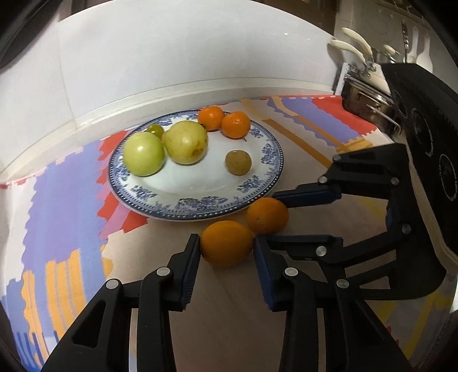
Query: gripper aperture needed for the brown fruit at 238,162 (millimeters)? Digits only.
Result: 28
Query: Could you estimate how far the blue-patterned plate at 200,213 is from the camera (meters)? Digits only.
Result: 0.143
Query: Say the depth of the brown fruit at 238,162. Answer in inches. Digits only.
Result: 6.9
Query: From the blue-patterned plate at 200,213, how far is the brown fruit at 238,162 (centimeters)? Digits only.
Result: 6.6
